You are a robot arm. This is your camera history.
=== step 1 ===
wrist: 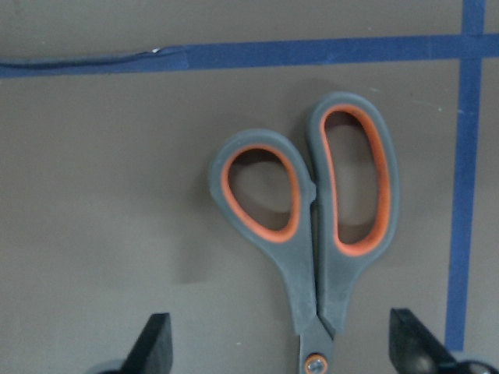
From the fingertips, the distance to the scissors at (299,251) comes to 33 mm.
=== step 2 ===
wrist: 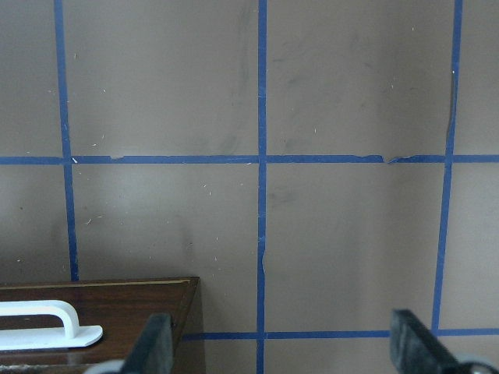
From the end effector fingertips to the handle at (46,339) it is 288 mm.
